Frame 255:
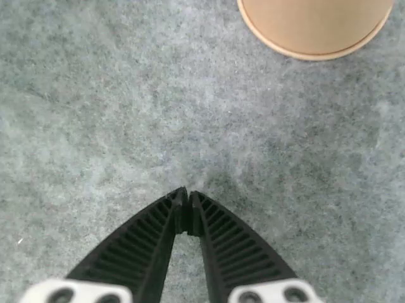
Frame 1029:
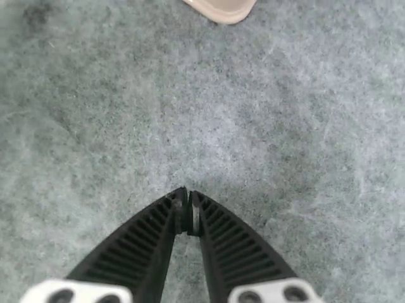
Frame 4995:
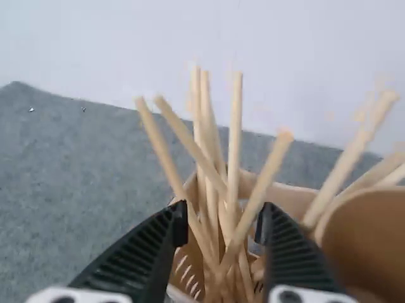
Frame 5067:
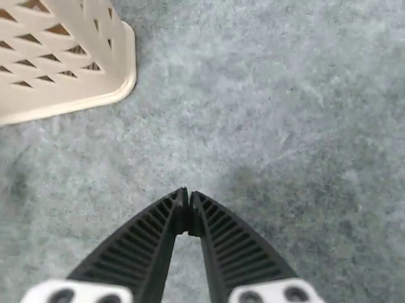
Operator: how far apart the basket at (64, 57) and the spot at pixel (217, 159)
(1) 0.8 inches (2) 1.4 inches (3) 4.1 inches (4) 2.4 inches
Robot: (3) 4.1 inches
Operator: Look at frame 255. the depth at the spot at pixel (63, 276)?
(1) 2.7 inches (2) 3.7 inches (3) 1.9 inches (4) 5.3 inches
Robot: (4) 5.3 inches
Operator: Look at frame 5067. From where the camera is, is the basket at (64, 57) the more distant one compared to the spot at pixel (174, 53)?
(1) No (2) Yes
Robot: (1) No
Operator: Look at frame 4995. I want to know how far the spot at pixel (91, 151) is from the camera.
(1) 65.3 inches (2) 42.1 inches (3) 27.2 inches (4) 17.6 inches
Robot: (4) 17.6 inches
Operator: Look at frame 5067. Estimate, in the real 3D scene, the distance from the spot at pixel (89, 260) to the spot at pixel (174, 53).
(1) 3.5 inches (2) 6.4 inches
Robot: (2) 6.4 inches
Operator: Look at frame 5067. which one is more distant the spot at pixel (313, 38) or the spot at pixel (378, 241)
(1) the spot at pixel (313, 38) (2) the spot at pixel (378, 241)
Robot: (1) the spot at pixel (313, 38)
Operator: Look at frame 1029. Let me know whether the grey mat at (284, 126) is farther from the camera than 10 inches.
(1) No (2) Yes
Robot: (1) No
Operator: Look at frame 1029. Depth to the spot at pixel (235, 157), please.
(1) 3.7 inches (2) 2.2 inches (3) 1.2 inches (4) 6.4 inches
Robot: (4) 6.4 inches
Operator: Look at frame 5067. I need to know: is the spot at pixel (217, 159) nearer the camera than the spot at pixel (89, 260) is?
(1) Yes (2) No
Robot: (2) No
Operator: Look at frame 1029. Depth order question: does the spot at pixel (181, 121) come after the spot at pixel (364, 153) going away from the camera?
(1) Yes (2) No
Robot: (2) No
